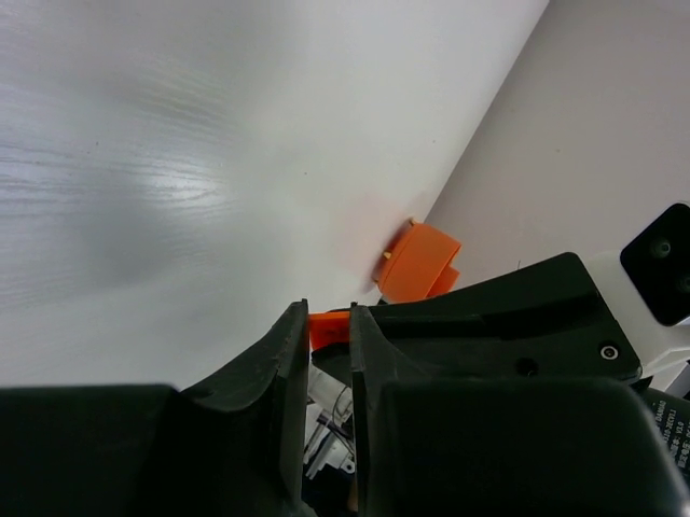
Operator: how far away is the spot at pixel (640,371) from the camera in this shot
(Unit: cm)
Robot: 16.0 centimetres
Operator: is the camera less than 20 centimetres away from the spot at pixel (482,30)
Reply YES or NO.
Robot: NO
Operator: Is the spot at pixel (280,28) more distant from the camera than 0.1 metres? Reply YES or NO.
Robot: YES
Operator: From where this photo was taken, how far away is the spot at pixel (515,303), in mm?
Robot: 178 millimetres
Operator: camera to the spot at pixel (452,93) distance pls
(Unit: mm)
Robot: 533 millimetres
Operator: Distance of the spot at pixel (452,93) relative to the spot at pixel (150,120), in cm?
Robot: 44.6 centimetres
